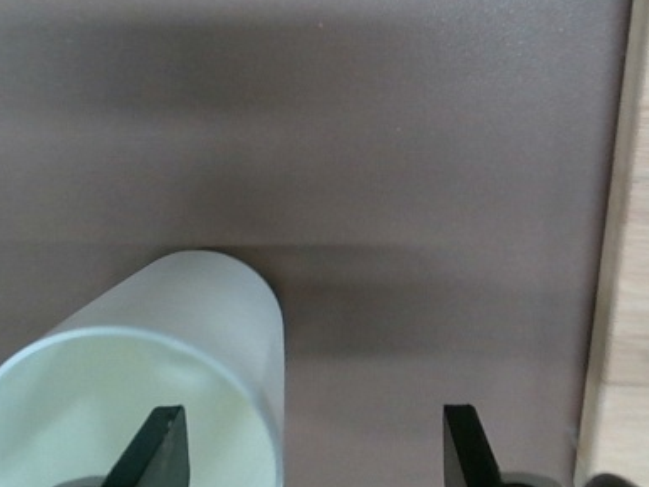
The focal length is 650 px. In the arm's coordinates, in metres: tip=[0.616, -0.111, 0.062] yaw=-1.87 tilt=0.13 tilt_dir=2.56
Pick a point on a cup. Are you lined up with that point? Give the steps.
Cup: pixel (187, 335)
Where the gripper would land: (327, 319)
Offset right in the image ≈ -0.027 m
Offset up in the image ≈ 0.031 m, ignoring height (the point only appears below the landing spot because of the viewpoint)
Image right, in the arm's axes = (cos(yaw), sin(yaw)) = (cos(-1.87), sin(-1.87)) = (-0.295, -0.956)
Image up, in the arm's axes = (-sin(yaw), cos(yaw)) = (0.956, -0.295)
Move = offset right · image right + offset up · image up = -0.027 · (-0.295, -0.956) + 0.031 · (0.956, -0.295) = (0.038, 0.017) m
Goal = tip + move = (0.616, -0.111) + (0.038, 0.017) = (0.654, -0.094) m
Length of the move = √(0.038² + 0.017²) = 0.042 m
Lined up (within 0.02 m)? 0.042 ≥ 0.02, so no
